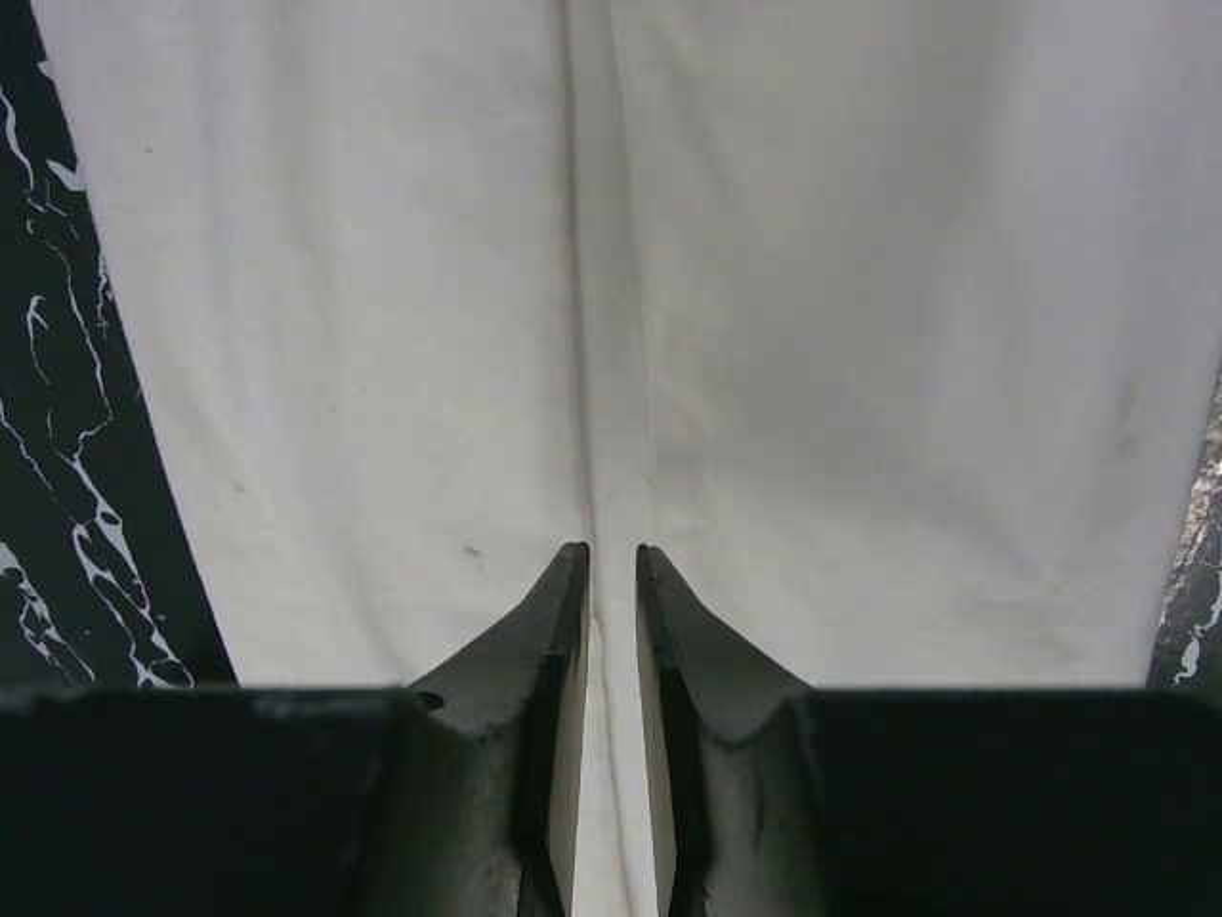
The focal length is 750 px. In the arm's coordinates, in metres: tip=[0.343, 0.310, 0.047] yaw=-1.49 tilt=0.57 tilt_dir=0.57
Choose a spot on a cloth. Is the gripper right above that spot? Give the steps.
Cloth: pixel (821, 297)
Spot straight below the gripper: (652, 497)
Error right in the image ≈ 0.035 m
Error up in the image ≈ 0.049 m
Image right, in the arm's axes = (cos(yaw), sin(yaw)) = (cos(-1.49), sin(-1.49)) = (0.081, -0.997)
Image up, in the arm's axes = (-sin(yaw), cos(yaw)) = (0.997, 0.081)
Move = error right × image right + error up × image up = 0.035 × (0.081, -0.997) + 0.049 × (0.997, 0.081) = (0.052, -0.031) m
Target = tip + move = (0.343, 0.310) + (0.052, -0.031) = (0.395, 0.279) m
Length of the move = √(0.052² + (-0.031)²) = 0.061 m
Lined up (within 0.02 m)? 0.061 ≥ 0.02, so no
